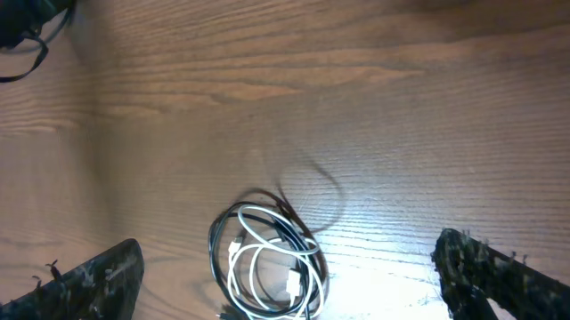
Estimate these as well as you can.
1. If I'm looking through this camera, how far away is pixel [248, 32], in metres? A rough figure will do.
approx. 0.29 m
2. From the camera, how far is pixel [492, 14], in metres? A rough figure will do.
approx. 0.21 m
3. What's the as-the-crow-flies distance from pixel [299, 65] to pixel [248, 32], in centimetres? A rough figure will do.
approx. 7 cm
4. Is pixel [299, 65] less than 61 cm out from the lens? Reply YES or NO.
YES
